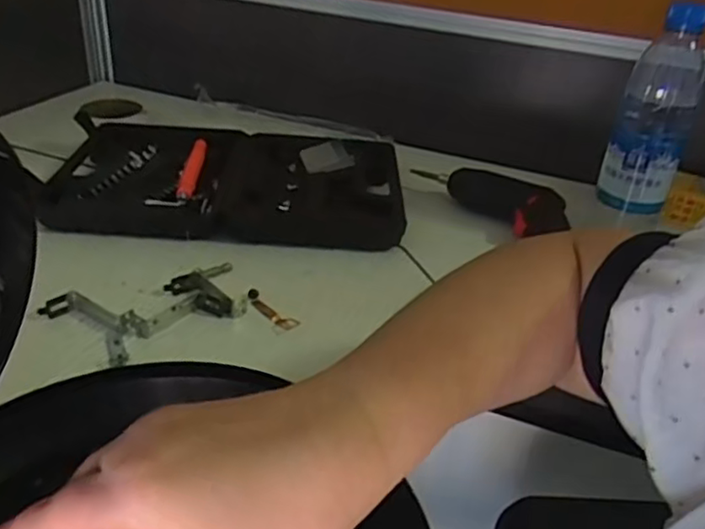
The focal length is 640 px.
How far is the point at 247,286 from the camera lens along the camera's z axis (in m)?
0.524

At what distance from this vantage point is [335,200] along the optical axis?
63.9cm

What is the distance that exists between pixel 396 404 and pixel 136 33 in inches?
31.47

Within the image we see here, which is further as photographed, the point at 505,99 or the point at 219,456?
the point at 505,99

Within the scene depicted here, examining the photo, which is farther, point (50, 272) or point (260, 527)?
point (50, 272)

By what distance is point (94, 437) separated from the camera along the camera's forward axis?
0.361m

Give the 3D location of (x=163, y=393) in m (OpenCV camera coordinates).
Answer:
(-0.110, 0.075, 0.375)

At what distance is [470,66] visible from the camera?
752mm

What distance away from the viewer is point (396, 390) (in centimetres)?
23.7

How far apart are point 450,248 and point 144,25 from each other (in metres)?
0.537

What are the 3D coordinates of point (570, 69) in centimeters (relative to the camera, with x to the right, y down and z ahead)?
(24.2, -21.7, 71.5)

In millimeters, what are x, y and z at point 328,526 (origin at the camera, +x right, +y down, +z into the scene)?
(-8, 86, 210)

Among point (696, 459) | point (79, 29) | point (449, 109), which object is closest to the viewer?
point (696, 459)

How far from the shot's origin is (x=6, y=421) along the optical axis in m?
0.338

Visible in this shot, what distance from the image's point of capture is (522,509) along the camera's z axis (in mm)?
538

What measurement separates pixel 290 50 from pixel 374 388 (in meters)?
0.681

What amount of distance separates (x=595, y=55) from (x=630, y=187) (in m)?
0.190

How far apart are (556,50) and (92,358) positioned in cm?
56.6

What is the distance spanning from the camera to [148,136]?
732 mm

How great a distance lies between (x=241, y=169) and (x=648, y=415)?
0.490 metres

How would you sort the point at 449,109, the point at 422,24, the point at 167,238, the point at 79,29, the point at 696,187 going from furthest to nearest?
the point at 79,29
the point at 449,109
the point at 422,24
the point at 696,187
the point at 167,238

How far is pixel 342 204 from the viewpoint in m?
0.629

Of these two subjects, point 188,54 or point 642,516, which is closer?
point 642,516
